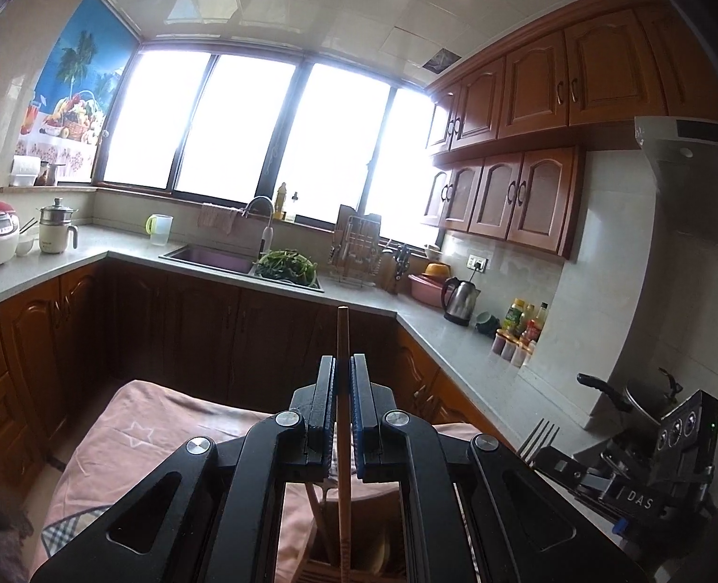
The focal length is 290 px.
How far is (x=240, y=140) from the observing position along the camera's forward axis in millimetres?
1649

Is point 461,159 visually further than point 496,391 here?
Yes

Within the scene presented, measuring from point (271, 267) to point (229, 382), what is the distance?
619 millimetres

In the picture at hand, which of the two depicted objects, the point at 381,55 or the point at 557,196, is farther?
the point at 381,55

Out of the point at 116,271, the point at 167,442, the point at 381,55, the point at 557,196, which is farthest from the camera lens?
the point at 381,55

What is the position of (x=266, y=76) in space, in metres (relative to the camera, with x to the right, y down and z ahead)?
(-0.621, -1.508, 1.550)

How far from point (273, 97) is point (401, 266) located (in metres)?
1.436

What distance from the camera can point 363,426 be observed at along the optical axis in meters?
0.079

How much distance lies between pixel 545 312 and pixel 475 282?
2.005 ft

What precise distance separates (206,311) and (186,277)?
0.582 ft

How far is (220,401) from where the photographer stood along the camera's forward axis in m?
1.305

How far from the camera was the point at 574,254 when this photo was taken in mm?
810

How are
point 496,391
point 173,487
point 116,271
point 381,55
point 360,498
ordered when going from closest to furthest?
point 173,487
point 360,498
point 496,391
point 116,271
point 381,55

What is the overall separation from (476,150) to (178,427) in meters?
1.582

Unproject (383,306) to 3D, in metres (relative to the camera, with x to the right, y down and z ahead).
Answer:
(0.115, 0.073, 1.393)

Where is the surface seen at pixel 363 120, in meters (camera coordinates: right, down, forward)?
(0.050, -1.208, 1.807)

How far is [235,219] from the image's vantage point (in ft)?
5.172

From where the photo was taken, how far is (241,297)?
118.6 cm

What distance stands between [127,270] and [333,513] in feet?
4.361

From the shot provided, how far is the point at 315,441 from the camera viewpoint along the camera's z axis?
7.7cm

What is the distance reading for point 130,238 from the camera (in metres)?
1.256

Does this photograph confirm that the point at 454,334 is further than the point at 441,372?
Yes

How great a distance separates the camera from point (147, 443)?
0.321m
